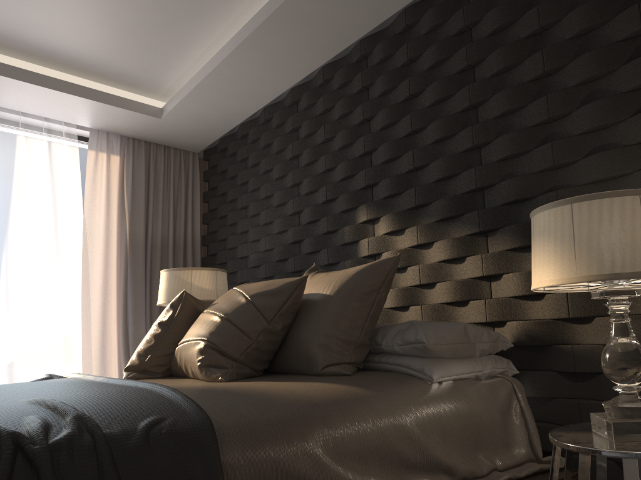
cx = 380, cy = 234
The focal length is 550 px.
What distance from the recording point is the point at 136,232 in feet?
15.1

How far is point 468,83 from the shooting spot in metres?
2.62

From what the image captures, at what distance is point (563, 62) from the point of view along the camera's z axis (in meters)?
2.19

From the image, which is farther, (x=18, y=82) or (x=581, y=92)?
(x=18, y=82)

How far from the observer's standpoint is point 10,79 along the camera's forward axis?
11.8 feet

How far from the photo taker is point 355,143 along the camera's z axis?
326 cm

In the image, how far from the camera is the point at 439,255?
104 inches

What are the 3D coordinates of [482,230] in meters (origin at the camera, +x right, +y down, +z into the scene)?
(0.45, -0.02, 2.43)

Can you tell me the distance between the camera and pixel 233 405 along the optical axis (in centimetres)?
154

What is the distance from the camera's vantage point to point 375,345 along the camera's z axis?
2.27 m

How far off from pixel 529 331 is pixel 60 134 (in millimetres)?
3917

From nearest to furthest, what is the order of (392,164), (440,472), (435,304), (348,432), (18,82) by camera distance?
(348,432), (440,472), (435,304), (392,164), (18,82)

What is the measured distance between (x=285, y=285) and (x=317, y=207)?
4.51ft

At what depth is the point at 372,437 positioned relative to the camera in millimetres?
1619

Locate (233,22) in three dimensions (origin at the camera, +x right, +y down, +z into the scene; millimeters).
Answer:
(-903, -1301, 3369)

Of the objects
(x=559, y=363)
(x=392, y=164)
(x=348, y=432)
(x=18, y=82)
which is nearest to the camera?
(x=348, y=432)

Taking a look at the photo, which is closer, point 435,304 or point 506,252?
point 506,252

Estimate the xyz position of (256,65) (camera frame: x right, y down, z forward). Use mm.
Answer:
(-803, -1089, 3552)

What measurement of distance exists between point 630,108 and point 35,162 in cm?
410

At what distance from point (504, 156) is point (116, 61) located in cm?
287

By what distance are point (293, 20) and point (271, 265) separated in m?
1.67

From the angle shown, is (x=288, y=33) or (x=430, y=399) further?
(x=288, y=33)

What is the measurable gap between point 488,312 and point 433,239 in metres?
0.49
